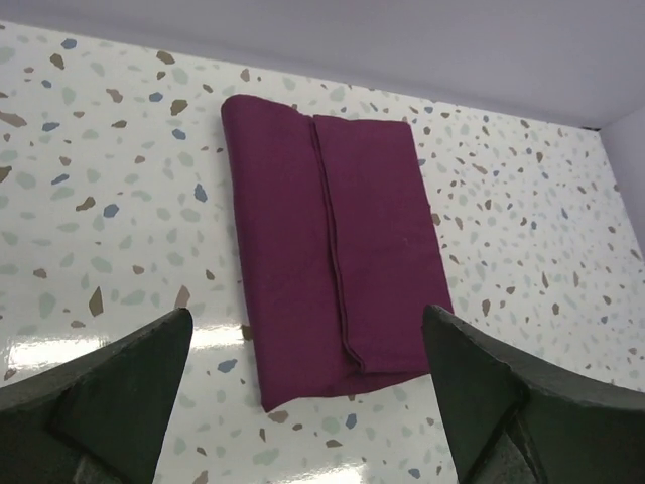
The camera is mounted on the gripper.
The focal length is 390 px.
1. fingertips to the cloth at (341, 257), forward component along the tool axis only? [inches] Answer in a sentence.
Only counting the approach direction, the cloth at (341, 257) is forward of the fingertip plane by 8 in.
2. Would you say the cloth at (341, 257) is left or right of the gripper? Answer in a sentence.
Relative to the end effector, the cloth at (341, 257) falls on the right.
